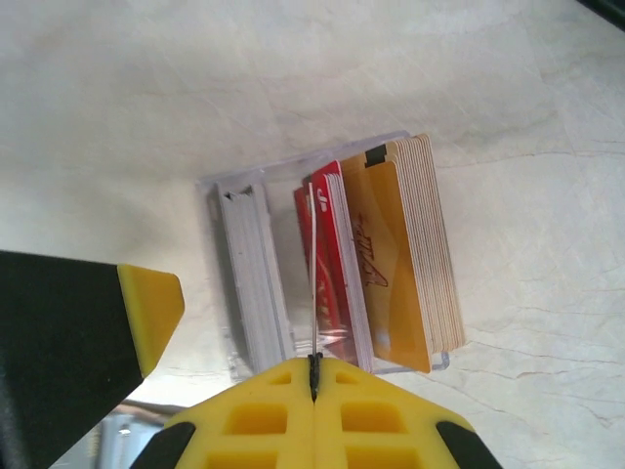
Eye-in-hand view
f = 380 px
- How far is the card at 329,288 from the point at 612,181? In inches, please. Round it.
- ~7 inches
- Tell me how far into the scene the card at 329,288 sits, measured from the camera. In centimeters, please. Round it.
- It's about 18 centimeters away.
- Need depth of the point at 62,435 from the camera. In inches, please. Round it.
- The camera is 4 inches from the point at 62,435.
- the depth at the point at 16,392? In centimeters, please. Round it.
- The point at 16,392 sits about 9 centimeters away.
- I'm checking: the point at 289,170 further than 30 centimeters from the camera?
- no
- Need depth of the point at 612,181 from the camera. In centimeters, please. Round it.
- Around 21 centimeters.
